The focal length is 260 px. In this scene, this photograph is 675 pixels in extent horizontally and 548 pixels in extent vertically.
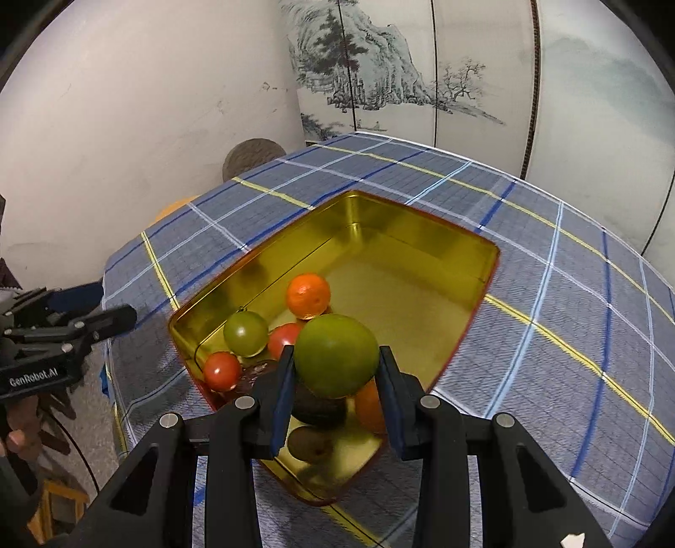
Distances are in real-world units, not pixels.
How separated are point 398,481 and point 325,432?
0.06 meters

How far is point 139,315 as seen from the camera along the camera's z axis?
24.9cm

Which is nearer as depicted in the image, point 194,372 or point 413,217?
point 194,372

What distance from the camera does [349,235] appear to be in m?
0.29

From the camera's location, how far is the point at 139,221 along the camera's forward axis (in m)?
1.23

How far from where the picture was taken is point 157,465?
0.04 meters

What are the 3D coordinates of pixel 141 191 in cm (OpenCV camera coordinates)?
(-115.3, -56.3, 114.6)

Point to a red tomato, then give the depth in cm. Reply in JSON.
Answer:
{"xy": [222, 370], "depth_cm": 16.6}

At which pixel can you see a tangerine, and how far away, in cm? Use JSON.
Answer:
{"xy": [308, 295], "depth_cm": 20.0}

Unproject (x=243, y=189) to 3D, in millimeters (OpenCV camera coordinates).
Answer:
(-169, -178, 432)

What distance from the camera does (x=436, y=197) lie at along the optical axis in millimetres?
345

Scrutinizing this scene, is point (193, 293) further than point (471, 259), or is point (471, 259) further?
point (193, 293)

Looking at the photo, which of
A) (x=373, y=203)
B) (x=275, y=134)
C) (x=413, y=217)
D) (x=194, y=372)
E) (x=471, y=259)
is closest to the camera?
(x=194, y=372)

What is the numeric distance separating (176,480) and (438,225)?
256 mm

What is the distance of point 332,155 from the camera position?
0.50 metres

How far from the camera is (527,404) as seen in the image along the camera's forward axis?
0.14m

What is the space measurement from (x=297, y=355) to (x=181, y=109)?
165.9 centimetres

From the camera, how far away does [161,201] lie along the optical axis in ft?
4.17

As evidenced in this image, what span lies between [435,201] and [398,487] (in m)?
0.34

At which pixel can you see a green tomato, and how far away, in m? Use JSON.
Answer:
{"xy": [335, 356], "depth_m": 0.097}
